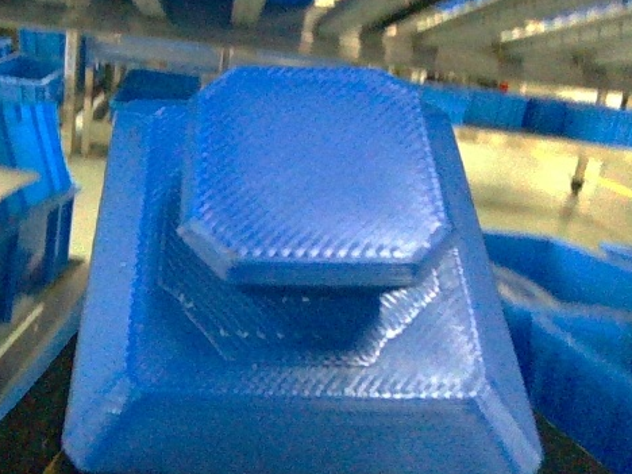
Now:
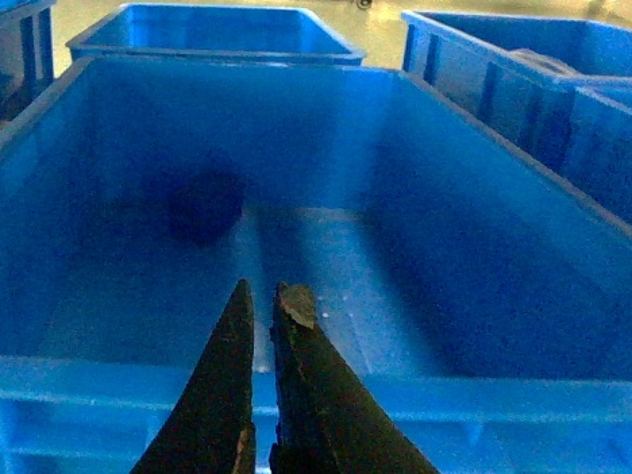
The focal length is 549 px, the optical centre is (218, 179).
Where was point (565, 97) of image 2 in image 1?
[524, 324]
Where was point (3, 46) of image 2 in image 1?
[32, 232]
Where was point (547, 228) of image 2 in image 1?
hidden
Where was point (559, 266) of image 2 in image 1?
out of view
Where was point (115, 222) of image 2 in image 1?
hidden
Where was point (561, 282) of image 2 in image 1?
out of view
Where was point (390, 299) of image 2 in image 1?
out of view
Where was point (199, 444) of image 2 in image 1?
on the gripper
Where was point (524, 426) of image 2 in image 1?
out of view
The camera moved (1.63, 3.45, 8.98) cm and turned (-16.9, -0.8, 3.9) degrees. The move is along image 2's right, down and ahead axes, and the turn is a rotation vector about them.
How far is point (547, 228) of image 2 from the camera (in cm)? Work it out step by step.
In image 1: hidden, so can't triangulate
Estimated depth: about 29.4 cm
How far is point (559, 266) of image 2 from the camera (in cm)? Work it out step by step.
In image 1: out of view, so can't triangulate
Estimated depth: about 28.2 cm
